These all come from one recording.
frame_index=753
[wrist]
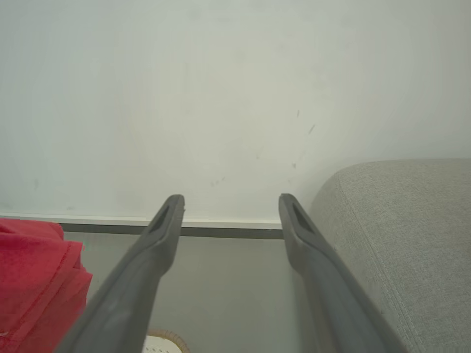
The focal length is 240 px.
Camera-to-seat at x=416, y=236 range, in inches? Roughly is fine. 10 inches
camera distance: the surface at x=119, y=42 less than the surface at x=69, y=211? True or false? true
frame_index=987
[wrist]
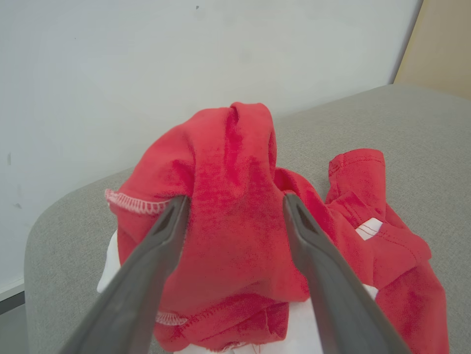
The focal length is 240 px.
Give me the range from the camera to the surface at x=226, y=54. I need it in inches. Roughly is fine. 19 inches
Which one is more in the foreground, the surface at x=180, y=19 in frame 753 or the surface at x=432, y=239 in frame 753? the surface at x=432, y=239 in frame 753
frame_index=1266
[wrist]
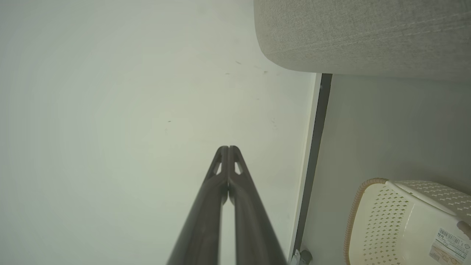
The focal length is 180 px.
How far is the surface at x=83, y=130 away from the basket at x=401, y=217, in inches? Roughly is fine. 38 inches
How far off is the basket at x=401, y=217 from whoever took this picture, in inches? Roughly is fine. 17 inches
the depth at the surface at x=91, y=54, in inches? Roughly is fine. 20 inches
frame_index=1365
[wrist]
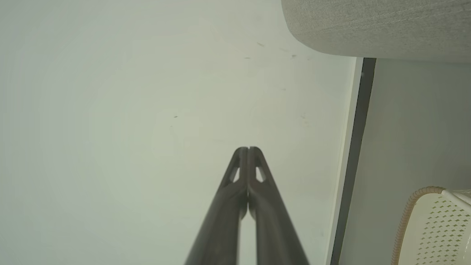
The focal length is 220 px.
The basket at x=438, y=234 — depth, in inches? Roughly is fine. 15 inches
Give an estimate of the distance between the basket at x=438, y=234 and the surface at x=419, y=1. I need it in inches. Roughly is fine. 18 inches
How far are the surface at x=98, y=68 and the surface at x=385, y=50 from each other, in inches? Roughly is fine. 25 inches
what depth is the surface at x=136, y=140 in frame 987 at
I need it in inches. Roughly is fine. 20 inches
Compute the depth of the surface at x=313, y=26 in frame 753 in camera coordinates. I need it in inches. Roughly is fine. 18 inches
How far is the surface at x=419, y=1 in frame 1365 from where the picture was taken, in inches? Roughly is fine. 6 inches
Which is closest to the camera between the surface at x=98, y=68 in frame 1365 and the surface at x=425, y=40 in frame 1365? the surface at x=425, y=40 in frame 1365
